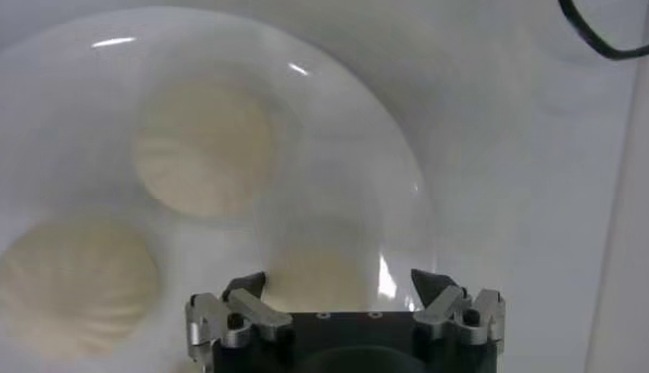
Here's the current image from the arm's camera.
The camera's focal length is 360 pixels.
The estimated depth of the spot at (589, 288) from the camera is 337 mm.
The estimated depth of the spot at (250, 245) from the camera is 240 mm.
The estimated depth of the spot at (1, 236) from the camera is 195 mm.
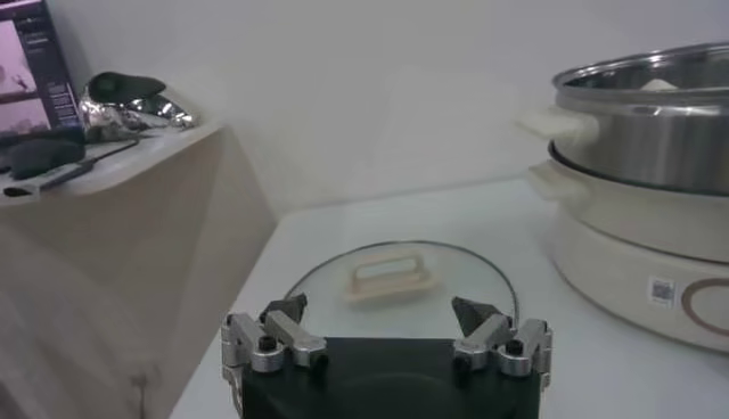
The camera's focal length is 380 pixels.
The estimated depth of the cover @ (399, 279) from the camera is 416 mm.
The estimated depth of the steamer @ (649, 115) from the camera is 271 mm.
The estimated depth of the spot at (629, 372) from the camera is 314 mm.
